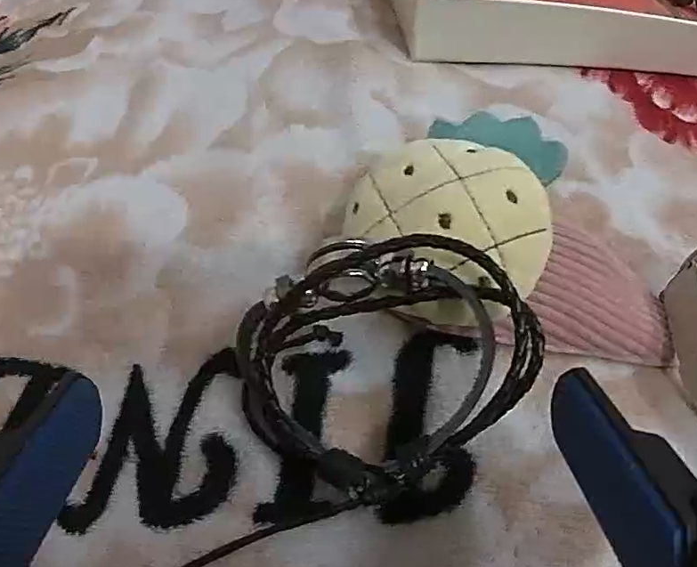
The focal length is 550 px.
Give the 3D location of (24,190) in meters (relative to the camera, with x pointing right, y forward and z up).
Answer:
(-0.129, 0.190, 0.034)

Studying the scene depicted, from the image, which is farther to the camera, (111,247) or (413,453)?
(111,247)

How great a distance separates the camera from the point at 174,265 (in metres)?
0.173

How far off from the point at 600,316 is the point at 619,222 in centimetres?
5.5

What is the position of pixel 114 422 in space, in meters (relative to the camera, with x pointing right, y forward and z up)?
(-0.064, 0.140, -0.040)

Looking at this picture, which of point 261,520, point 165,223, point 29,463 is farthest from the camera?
point 165,223

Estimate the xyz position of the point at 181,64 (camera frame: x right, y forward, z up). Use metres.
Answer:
(-0.080, 0.241, 0.104)

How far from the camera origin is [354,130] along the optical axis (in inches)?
8.21

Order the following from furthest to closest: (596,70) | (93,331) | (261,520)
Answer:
1. (596,70)
2. (93,331)
3. (261,520)

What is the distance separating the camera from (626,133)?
0.218 meters

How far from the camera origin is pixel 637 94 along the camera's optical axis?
0.237m

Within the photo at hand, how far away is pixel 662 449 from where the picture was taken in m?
0.080

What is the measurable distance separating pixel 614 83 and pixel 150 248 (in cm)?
22.8

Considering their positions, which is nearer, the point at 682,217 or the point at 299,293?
the point at 299,293

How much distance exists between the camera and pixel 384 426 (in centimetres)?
14.4

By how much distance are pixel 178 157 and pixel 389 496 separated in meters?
0.146

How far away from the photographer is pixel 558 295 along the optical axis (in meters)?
0.153

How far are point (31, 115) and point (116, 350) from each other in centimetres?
14.1

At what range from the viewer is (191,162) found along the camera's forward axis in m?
0.200

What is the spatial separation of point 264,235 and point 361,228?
0.041 metres

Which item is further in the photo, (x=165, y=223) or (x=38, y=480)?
(x=165, y=223)

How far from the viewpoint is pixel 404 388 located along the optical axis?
150mm
